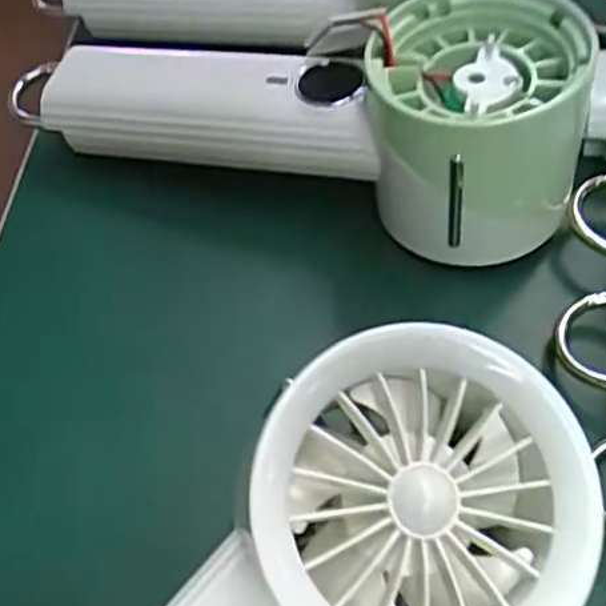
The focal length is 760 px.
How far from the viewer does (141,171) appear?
0.878ft

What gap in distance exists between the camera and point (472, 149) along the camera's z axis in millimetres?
200

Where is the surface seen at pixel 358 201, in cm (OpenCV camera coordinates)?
(1.8, -3.3, 25.0)

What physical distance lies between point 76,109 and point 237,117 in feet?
0.199

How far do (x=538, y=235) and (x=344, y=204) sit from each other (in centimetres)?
6.3

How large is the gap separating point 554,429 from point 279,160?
0.138 meters

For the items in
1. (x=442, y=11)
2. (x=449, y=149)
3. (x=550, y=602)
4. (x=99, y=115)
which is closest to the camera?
(x=550, y=602)

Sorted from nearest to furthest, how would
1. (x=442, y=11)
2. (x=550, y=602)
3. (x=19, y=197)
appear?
(x=550, y=602)
(x=442, y=11)
(x=19, y=197)

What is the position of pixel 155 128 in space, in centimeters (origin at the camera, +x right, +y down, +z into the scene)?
(-4.9, -5.8, 25.2)

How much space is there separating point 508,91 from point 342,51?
53 mm

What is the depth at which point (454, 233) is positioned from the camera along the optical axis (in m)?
0.230

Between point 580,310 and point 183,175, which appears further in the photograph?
point 183,175

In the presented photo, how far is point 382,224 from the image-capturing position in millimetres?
251

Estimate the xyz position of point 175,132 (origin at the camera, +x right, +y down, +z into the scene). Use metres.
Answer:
(-0.042, -0.056, 0.251)

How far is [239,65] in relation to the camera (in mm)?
251

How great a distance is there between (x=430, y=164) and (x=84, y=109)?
121 mm

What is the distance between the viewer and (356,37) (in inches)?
9.06

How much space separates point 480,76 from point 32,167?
16.0 centimetres

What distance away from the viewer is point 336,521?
0.451 ft

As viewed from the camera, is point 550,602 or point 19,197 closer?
point 550,602

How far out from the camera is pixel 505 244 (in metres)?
0.234

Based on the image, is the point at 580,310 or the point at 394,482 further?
the point at 580,310

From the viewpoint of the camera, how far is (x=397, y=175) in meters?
0.226
